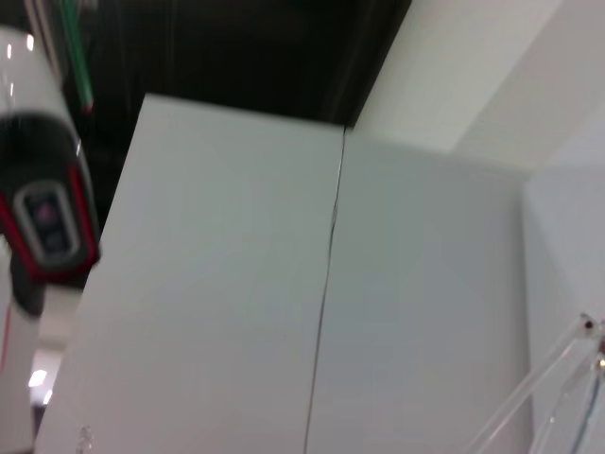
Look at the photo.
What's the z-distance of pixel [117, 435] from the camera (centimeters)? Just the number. 80.3
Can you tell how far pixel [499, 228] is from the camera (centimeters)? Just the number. 109.3
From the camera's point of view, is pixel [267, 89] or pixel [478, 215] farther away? pixel [267, 89]
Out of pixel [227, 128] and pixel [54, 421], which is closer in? pixel [54, 421]
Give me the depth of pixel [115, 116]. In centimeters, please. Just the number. 285.1
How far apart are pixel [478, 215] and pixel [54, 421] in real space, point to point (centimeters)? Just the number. 79.3
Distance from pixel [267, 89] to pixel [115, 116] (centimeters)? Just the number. 82.6
